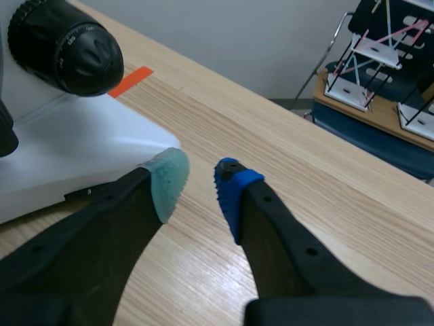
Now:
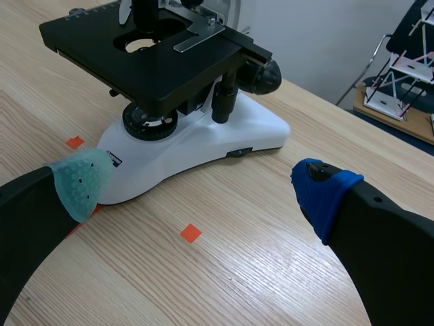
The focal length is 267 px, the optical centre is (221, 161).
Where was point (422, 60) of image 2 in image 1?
[387, 42]
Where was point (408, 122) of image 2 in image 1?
[373, 113]
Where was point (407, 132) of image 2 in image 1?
[372, 124]
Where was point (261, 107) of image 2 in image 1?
[129, 113]
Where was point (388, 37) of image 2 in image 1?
[350, 16]
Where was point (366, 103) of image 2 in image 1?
[327, 92]
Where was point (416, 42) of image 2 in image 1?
[380, 20]
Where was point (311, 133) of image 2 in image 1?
[229, 145]
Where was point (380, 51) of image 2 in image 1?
[342, 31]
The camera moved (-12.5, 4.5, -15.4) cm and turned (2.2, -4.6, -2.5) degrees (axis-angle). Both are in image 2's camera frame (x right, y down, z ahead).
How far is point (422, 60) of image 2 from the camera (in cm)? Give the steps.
Match in image 1: (387, 42)
Lens distortion: too large to triangulate
Depth by eye ≈ 95.7 cm
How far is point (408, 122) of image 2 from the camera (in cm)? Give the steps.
Match in image 1: (373, 113)
Lens distortion: small
With the camera's turn undone = (373, 113) rotated by (-2.2, 4.6, 2.5) degrees = (404, 129)
Disparity in y = 129 − 122 = 7 px, too small to triangulate
Depth by eye ≈ 103.4 cm
